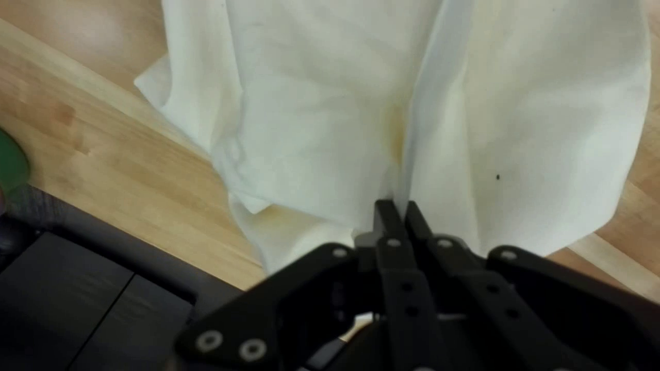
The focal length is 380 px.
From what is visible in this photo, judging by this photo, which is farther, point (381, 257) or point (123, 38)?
point (123, 38)

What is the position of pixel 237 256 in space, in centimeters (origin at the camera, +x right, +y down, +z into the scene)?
(-11.1, 8.5, 45.4)

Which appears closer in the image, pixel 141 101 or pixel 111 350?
pixel 141 101

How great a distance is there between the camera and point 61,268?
6.417 feet

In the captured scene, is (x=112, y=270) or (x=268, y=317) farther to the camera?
(x=112, y=270)

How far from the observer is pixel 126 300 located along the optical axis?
6.714 ft

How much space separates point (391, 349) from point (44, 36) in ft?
1.247

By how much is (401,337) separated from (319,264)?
1.58 inches

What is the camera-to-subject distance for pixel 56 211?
6.543ft

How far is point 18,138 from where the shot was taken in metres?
0.393

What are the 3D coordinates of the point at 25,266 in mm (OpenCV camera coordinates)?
(-1511, 401, 1873)

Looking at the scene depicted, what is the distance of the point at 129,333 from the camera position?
1979 mm

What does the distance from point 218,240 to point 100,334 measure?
6.238 feet

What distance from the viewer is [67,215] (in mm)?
2002

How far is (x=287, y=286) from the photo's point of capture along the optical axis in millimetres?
101

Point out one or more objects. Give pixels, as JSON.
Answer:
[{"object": "bag", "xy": [319, 113]}]

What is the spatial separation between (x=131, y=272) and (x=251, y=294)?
2.380 meters

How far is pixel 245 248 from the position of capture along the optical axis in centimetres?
44.3
